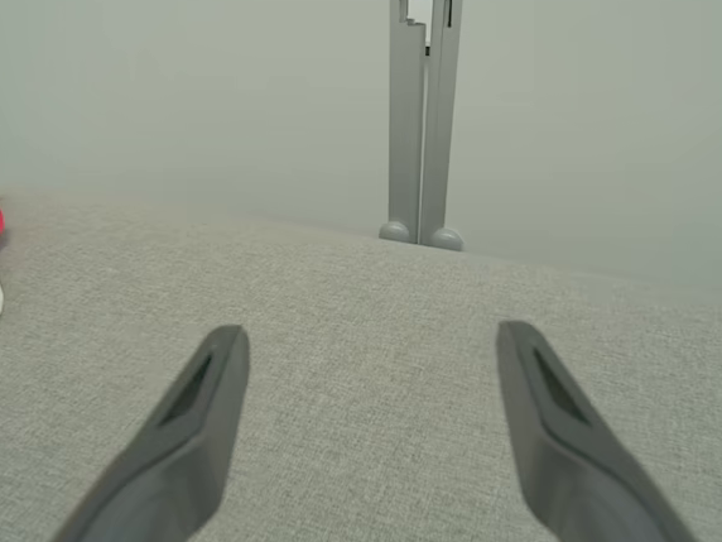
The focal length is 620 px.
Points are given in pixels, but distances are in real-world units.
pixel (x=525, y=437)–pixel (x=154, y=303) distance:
0.314 m
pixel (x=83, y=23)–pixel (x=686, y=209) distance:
0.761 m
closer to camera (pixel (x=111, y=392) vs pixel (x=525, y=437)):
pixel (x=525, y=437)
